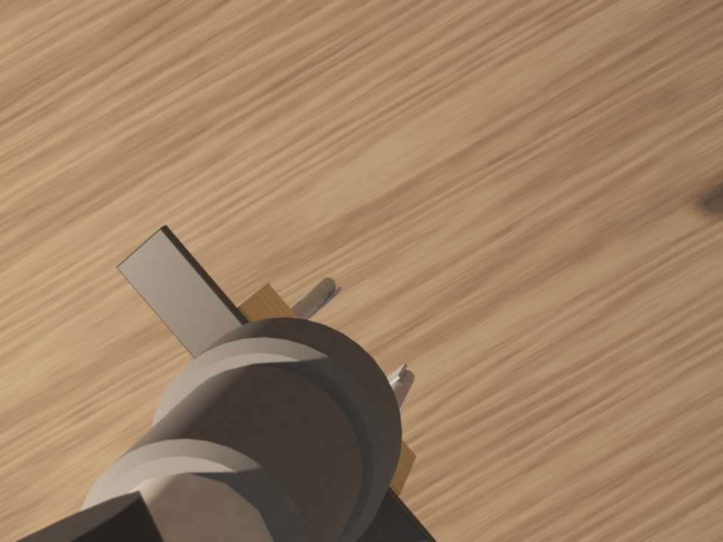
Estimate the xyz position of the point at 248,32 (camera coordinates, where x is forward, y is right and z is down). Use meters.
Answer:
(0.764, -0.058, -0.122)

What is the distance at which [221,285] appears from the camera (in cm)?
76.8

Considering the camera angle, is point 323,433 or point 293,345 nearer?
point 323,433

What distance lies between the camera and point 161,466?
1.046 ft

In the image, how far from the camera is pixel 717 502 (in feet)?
2.517

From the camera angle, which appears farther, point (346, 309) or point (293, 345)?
point (346, 309)

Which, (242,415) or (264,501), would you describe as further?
(242,415)

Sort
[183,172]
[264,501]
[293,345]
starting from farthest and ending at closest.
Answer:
[183,172] > [293,345] > [264,501]

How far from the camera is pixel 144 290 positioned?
0.427m

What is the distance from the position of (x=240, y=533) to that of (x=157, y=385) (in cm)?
47.5

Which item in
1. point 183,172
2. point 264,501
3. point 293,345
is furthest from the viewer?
point 183,172

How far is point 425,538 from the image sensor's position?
0.426 meters

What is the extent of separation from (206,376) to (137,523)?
147mm

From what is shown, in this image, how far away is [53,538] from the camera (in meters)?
0.250

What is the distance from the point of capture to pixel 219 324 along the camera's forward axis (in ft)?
1.394

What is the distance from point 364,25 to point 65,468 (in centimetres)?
27.5

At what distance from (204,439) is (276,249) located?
450mm

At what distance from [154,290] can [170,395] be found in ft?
0.135

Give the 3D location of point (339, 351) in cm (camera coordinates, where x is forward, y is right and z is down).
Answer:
(40.0, -0.6, 2.1)

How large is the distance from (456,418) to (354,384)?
0.385 m

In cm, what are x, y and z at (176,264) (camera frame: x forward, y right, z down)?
(42.4, -5.2, -0.2)

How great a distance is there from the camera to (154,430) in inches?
13.34

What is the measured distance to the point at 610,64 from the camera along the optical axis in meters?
0.761
